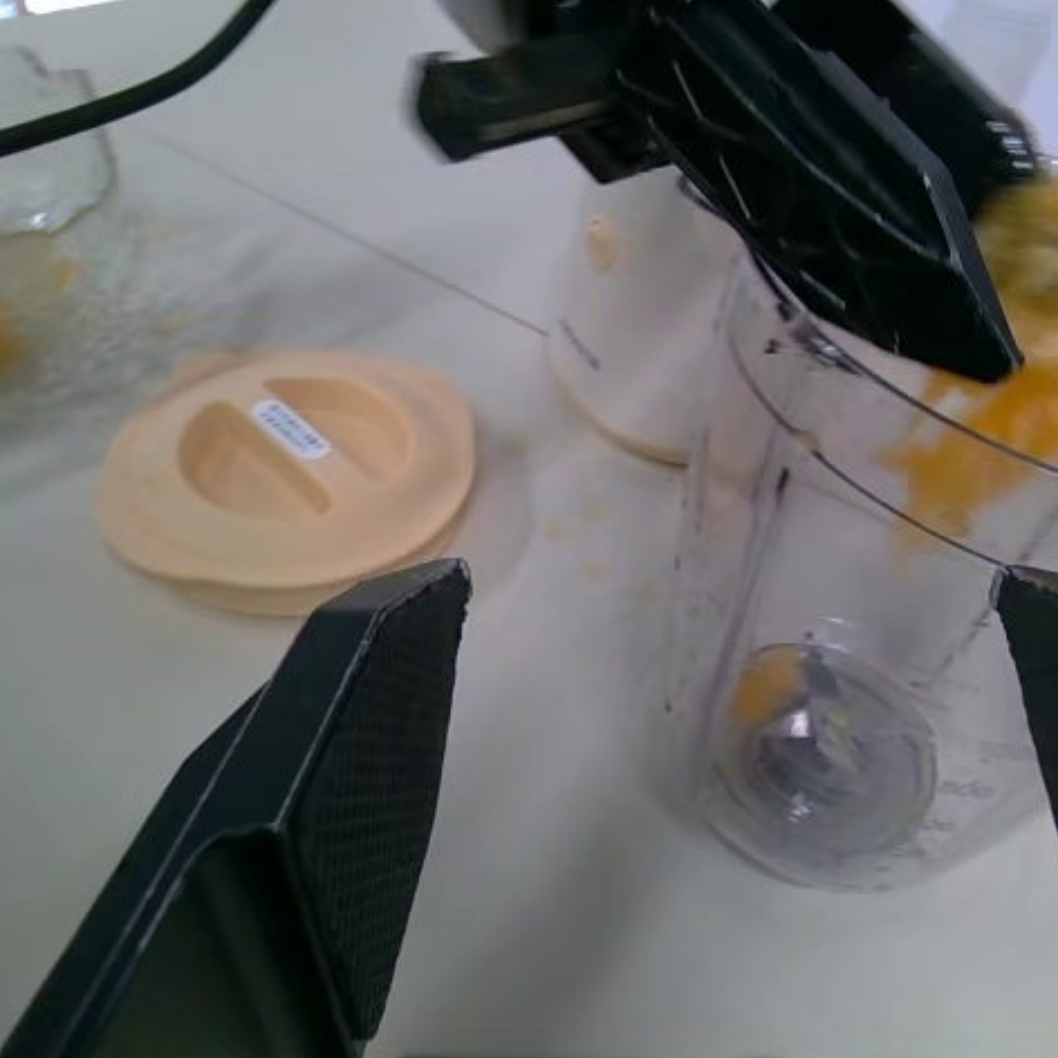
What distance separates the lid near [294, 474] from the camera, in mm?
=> 321
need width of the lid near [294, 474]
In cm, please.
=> 12.7
